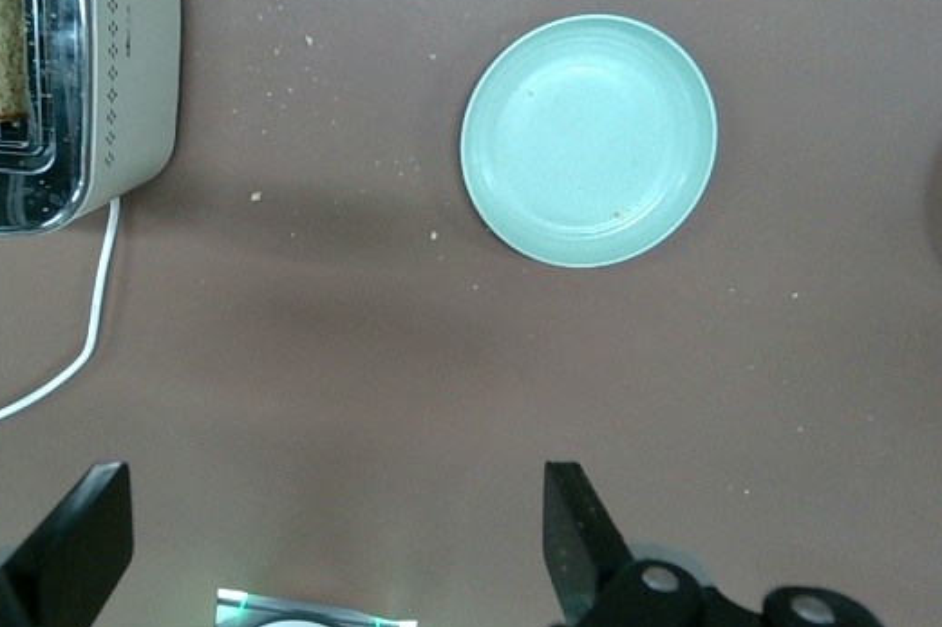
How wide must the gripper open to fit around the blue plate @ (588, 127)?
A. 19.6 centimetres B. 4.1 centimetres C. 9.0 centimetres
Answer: A
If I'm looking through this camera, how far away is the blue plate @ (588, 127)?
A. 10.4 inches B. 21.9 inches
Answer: B
